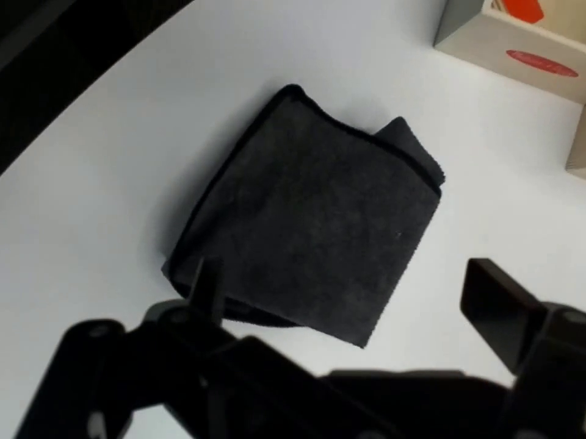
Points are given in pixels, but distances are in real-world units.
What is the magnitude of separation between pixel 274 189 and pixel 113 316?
5.59 inches

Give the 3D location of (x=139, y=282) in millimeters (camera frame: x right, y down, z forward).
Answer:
(-107, 44, 305)

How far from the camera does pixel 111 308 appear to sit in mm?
301

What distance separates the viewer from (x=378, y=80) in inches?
13.36

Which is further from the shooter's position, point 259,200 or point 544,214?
point 544,214

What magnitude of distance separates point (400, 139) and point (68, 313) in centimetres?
25.1

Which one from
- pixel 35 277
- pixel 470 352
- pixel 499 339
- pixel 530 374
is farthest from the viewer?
pixel 470 352

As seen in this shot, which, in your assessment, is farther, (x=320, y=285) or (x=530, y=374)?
(x=320, y=285)

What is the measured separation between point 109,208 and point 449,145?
0.254 m

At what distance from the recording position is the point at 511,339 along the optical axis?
0.446 feet

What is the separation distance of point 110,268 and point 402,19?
0.279 meters

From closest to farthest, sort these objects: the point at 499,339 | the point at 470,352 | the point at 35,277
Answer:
the point at 499,339, the point at 35,277, the point at 470,352

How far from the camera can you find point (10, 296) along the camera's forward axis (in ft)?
0.942

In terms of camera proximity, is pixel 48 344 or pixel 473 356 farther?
pixel 473 356

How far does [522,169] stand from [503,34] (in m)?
0.109

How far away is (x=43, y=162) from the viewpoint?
29.1 cm

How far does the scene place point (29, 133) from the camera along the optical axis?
1001 mm

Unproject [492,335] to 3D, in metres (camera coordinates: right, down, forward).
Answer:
(0.062, 0.036, 0.145)

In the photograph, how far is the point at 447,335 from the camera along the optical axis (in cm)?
35.0

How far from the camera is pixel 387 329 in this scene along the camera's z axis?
34.1 cm

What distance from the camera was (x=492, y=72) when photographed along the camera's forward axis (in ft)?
1.169

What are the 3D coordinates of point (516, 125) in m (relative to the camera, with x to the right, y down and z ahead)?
(0.171, -0.073, 0.361)

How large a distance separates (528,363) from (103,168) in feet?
0.915
